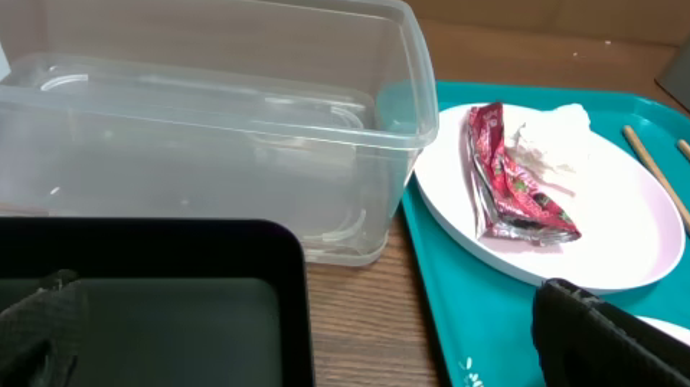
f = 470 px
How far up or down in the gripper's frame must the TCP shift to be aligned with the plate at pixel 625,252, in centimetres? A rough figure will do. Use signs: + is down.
13
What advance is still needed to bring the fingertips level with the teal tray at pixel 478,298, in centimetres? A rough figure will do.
13
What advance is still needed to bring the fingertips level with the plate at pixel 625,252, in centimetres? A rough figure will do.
17
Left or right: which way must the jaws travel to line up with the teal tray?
right
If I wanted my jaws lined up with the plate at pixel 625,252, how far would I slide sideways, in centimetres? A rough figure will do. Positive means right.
21
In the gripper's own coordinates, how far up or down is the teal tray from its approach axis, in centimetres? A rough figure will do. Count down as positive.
14
